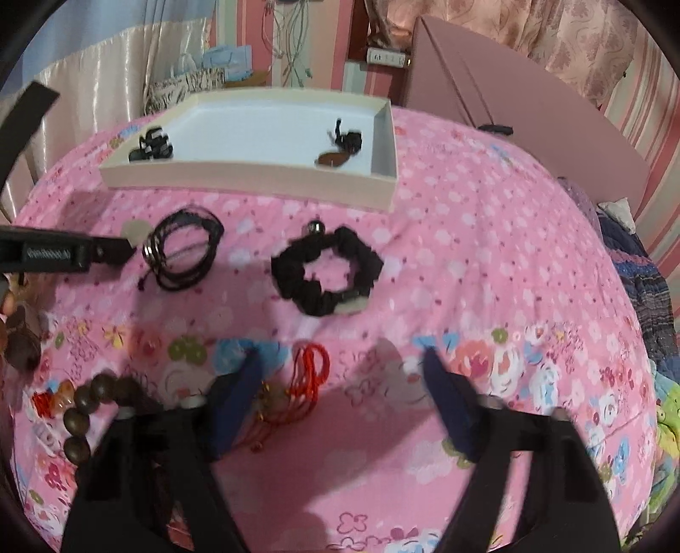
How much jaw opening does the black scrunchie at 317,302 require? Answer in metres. Approximately 0.065 metres
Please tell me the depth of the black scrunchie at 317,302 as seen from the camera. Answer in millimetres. Approximately 143 millimetres
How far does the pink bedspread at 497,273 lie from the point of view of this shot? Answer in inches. Approximately 7.1 inches
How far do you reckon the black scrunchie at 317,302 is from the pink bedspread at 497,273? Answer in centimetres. Approximately 14.2 centimetres
